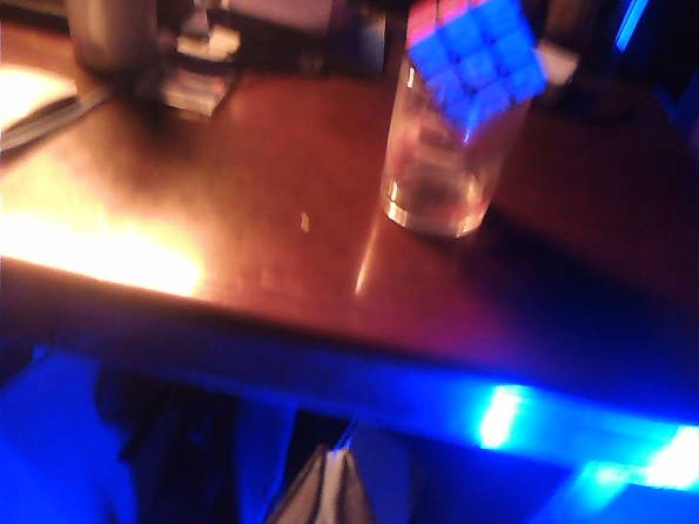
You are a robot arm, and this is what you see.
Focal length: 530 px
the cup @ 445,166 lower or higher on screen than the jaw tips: higher
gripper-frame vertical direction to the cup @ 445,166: down
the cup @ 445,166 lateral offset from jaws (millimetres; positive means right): 42
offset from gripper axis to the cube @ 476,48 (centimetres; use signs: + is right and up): (5.4, 3.3)
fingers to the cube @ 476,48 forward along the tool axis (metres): 0.228
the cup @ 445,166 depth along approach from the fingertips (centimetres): 23.2
